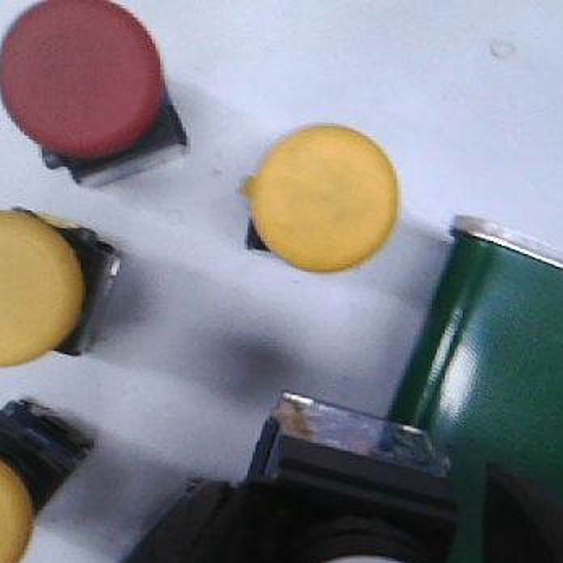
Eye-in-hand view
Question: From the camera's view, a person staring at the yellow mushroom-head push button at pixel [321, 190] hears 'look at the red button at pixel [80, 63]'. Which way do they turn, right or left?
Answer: Left.

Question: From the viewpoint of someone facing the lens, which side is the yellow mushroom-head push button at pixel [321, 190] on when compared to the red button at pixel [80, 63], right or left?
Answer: Left.

